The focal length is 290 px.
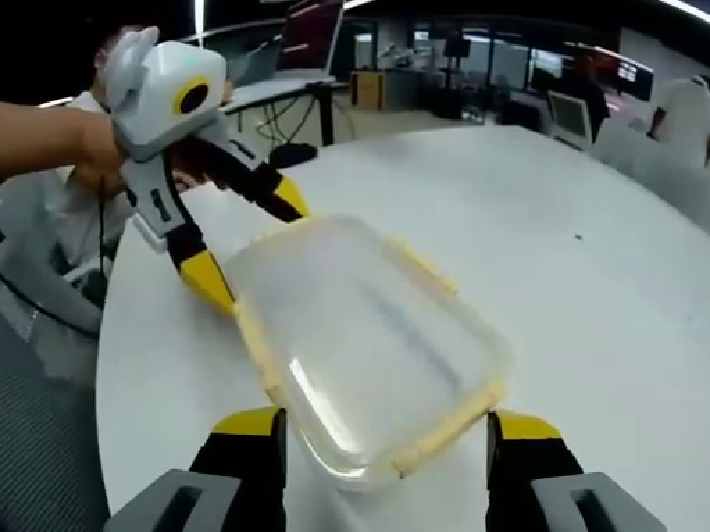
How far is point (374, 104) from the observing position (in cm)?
444.4

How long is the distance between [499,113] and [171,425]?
473.5 cm

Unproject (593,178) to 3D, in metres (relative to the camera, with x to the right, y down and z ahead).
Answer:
(0.554, -0.220, 0.502)

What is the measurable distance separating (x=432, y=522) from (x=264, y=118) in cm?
104.3

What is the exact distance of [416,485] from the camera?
13.3 centimetres

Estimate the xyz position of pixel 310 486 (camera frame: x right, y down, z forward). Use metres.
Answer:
(-0.030, 0.130, 0.137)

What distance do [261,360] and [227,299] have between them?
5.4 cm

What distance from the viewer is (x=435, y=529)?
109 millimetres

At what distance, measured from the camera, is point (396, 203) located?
0.383 metres

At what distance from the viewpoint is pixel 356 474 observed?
0.090m

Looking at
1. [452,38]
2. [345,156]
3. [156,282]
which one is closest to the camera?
[156,282]

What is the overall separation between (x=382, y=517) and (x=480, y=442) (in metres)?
0.077

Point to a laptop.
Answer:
(321, 32)

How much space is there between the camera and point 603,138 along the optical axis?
24.48 inches

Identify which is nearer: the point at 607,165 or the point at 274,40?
the point at 607,165

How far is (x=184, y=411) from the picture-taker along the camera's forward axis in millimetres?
174

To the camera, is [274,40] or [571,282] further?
[274,40]

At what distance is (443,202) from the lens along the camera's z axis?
383 millimetres
